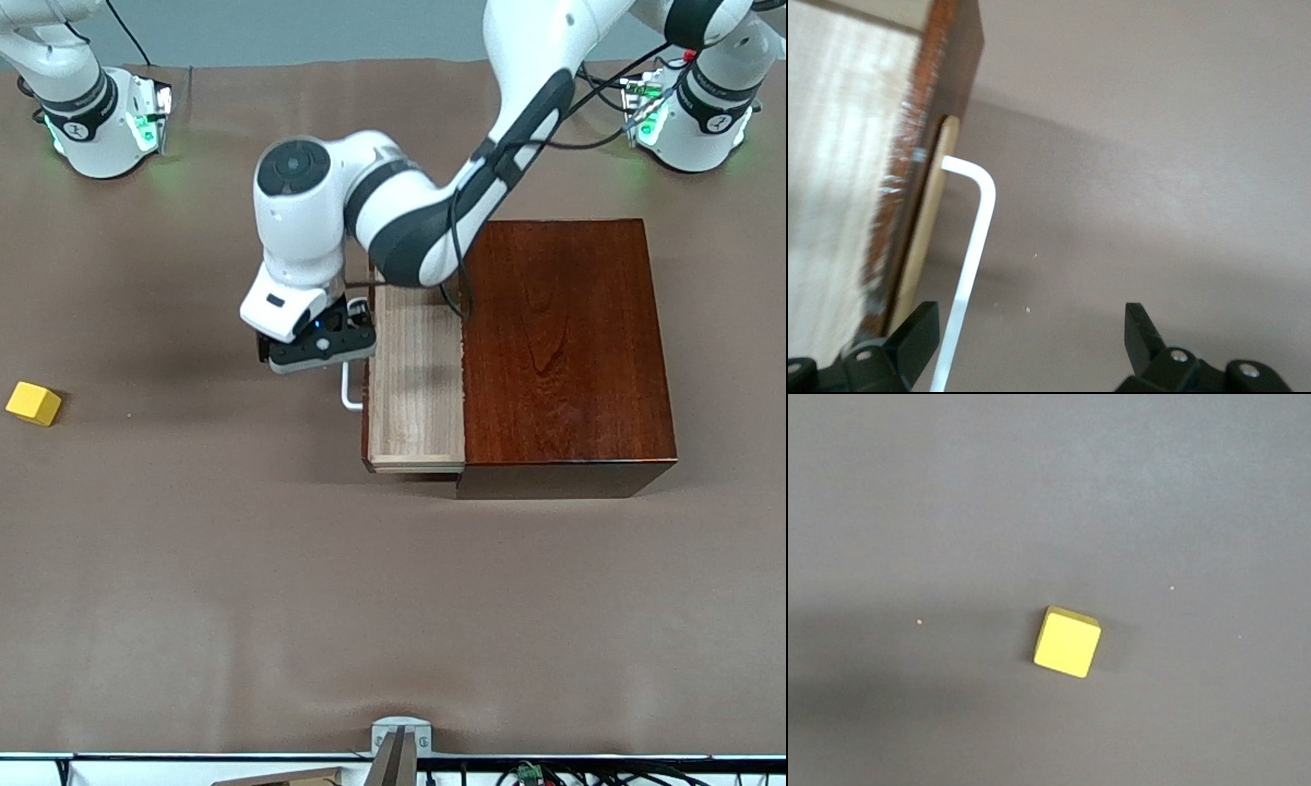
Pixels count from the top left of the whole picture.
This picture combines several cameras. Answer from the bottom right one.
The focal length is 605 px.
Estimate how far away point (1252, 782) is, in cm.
61.7
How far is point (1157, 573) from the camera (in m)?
0.58
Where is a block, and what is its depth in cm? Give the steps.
Location: (1070, 640)
Edge pixels: (1037, 633), (1096, 651)
Size in pixels = sqrt((1096 - 1037)^2 + (651 - 633)^2) = 62 px
True size: about 5.7 cm
Depth = focal length * true size / size in pixels = 605 * 5.7 / 62 = 55.6 cm
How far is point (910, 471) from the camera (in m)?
0.57
